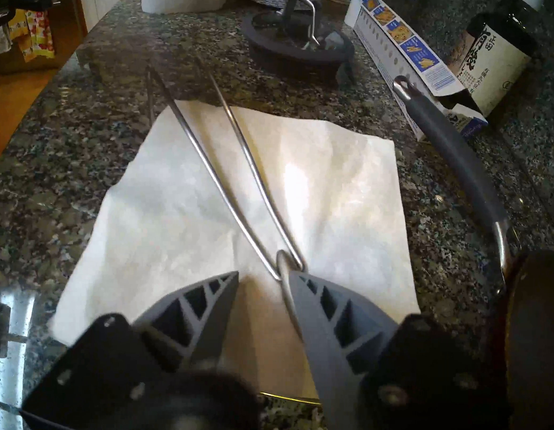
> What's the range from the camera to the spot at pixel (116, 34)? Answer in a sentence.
The spot at pixel (116, 34) lies at roughly 0.304 m from the camera.
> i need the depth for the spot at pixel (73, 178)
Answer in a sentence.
The camera is separated from the spot at pixel (73, 178) by 0.178 m.
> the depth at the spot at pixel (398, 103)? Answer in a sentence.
In this image, the depth of the spot at pixel (398, 103) is roughly 0.321 m.
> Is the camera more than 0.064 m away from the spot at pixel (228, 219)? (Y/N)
Y
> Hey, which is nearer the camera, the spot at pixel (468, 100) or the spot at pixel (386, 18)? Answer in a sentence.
Comparing the spot at pixel (468, 100) and the spot at pixel (386, 18), the smaller distance from the camera belongs to the spot at pixel (468, 100).
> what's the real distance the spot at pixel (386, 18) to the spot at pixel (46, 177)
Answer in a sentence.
Measured point to point, the spot at pixel (386, 18) and the spot at pixel (46, 177) are 0.462 m apart.
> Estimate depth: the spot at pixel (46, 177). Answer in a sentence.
From where the picture was taken, the spot at pixel (46, 177) is about 0.173 m away.
